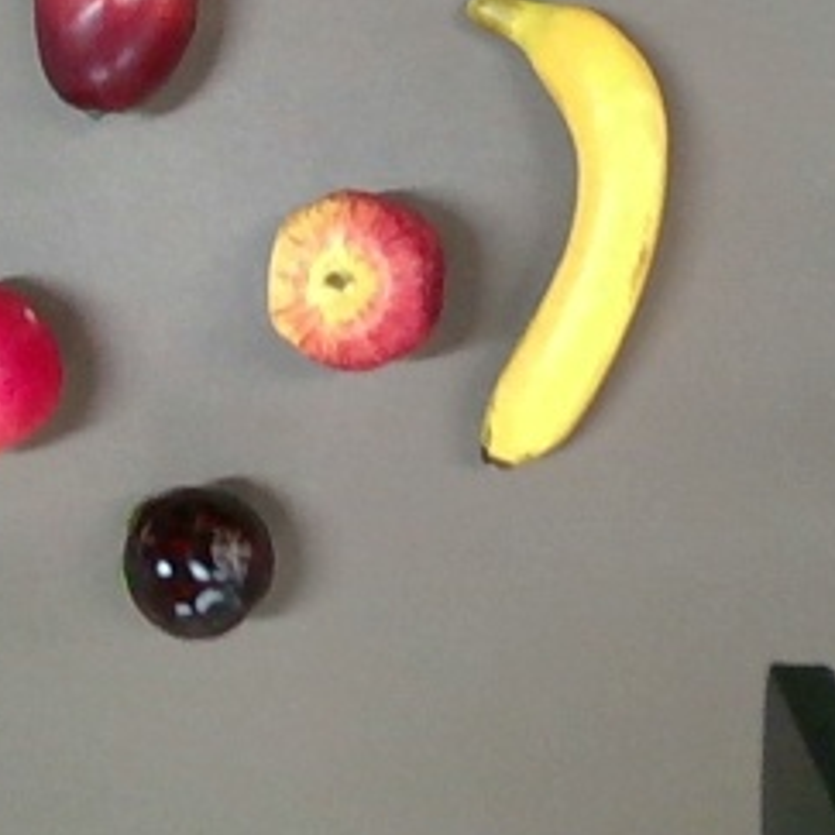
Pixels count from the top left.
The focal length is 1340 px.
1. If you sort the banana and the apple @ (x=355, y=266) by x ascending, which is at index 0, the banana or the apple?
the apple
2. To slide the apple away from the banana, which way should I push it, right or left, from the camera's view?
left
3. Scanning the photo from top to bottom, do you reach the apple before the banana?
no
